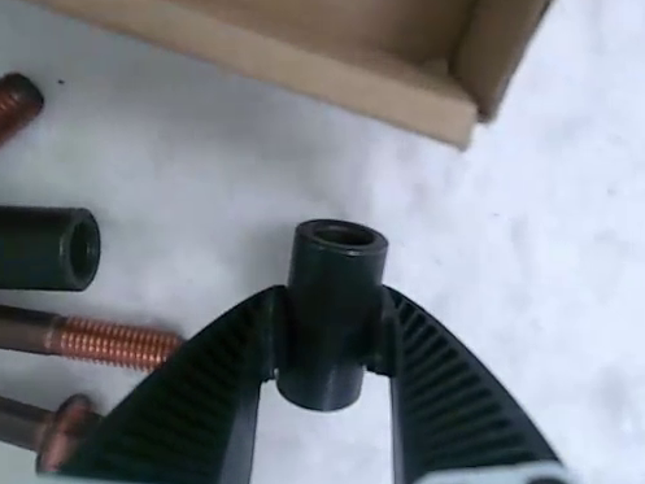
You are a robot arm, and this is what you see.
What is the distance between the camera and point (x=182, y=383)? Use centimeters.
~9.7 centimeters

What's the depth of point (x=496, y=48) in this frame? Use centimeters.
~8.9 centimeters

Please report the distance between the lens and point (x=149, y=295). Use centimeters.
~13.8 centimeters

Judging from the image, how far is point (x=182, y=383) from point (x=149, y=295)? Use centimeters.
~4.5 centimeters

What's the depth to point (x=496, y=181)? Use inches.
~4.9 inches

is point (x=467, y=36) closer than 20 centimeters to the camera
Yes

